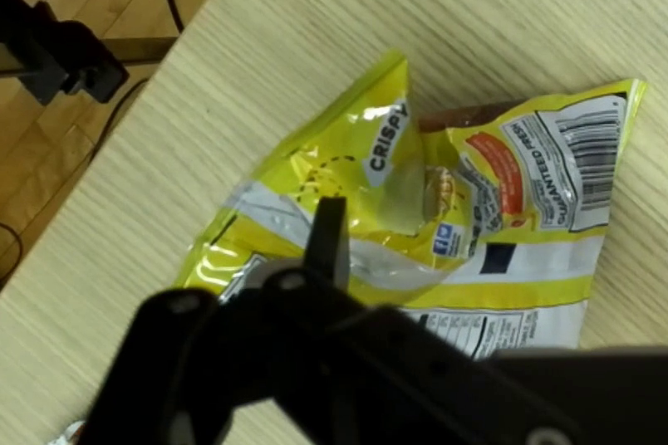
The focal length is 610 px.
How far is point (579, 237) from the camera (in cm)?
18.6
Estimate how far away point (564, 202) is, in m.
0.180
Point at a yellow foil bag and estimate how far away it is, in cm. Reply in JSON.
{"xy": [475, 186], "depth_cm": 18.5}
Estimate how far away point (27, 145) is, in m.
1.143
